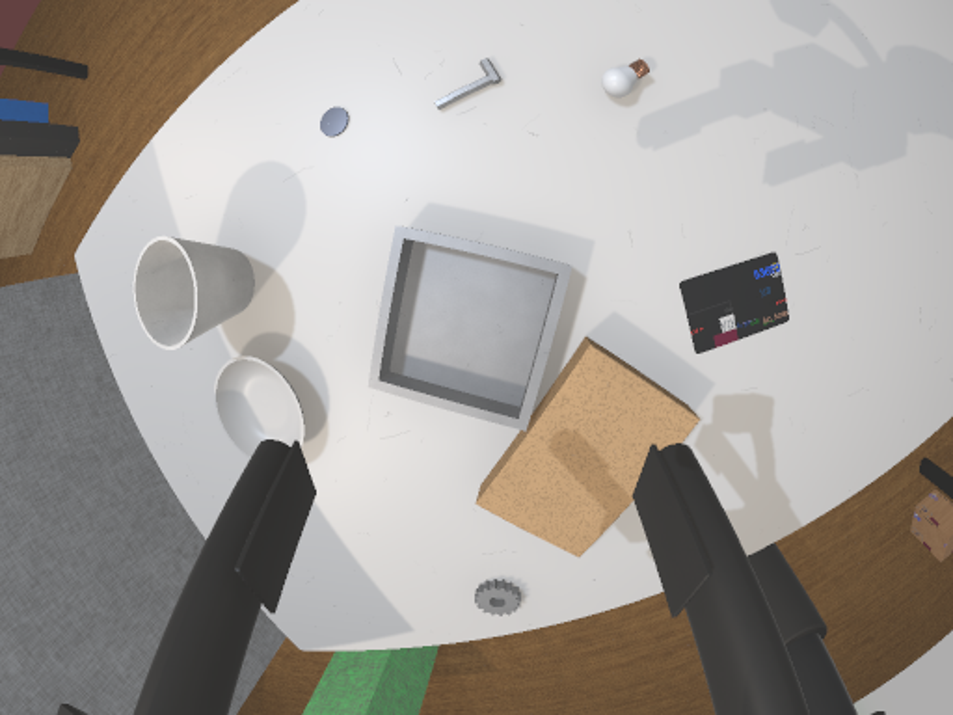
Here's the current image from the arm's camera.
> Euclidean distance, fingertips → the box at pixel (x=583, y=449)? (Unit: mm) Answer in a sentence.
The fingertips are 183 millimetres from the box.
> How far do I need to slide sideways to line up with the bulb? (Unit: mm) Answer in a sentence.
It's 94 millimetres right.
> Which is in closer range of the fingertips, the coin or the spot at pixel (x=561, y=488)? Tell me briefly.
The nearer one: the spot at pixel (x=561, y=488).
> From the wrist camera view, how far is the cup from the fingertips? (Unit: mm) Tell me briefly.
Estimated at 314 millimetres.
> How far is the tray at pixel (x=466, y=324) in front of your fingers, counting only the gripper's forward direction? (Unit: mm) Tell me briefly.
183 millimetres.
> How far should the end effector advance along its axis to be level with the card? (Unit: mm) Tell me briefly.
164 millimetres or so.
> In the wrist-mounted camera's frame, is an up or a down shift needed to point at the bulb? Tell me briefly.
Up in the wrist-cam view.
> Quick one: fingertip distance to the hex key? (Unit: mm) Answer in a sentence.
Distance is 250 millimetres.
